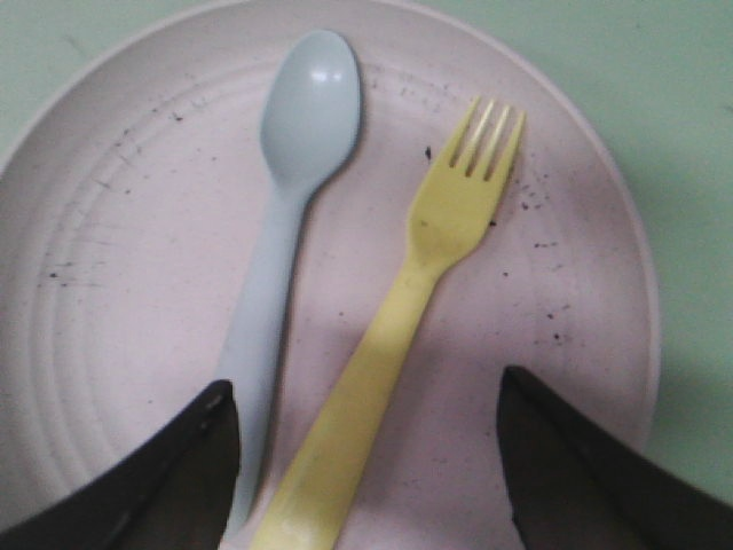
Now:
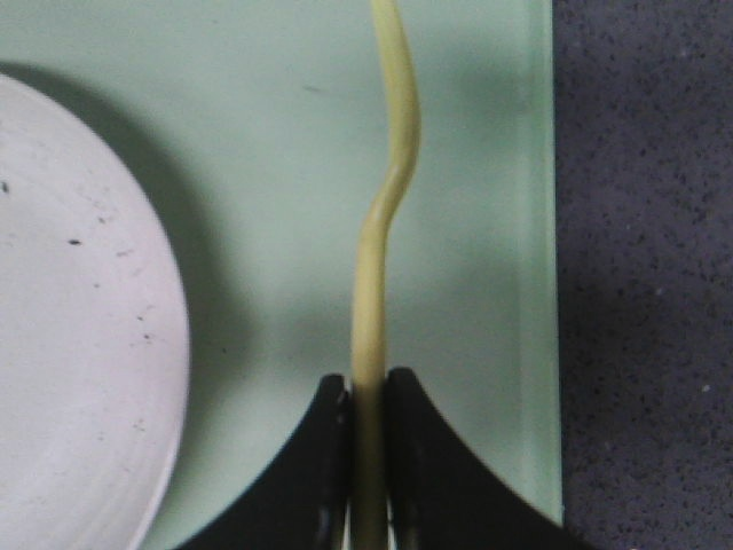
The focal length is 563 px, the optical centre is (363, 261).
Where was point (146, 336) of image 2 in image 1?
[556, 335]
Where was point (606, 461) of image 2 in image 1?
out of view
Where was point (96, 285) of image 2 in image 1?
[508, 271]
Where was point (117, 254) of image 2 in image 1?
[535, 244]
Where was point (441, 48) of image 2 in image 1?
out of view
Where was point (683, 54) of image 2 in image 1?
out of view
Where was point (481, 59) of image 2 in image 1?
out of view
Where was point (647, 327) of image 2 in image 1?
out of view
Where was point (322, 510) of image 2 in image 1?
on the gripper
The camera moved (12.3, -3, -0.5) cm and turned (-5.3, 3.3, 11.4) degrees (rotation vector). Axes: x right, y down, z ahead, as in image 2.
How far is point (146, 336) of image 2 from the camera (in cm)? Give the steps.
Match in image 1: (556, 335)
Lens distortion: small
With the camera's turn undone = (556, 335) rotated by (5.3, -3.3, -11.4) degrees = (525, 247)
Shift in x = 525 - 146 = 379 px
Pixels from centre = 525 - 363 = 162 px
Depth = (focal length * move right - pixels from centre * move ahead) / shift = (563 * 12.3 - 162 * (-0.5)) / 379 = (6924.9 - (-81)) / 379 = 7005.9 / 379 = 18.5 cm
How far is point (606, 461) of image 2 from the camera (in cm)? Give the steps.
Match in image 1: out of view, so can't triangulate
Depth by eye: about 18.7 cm
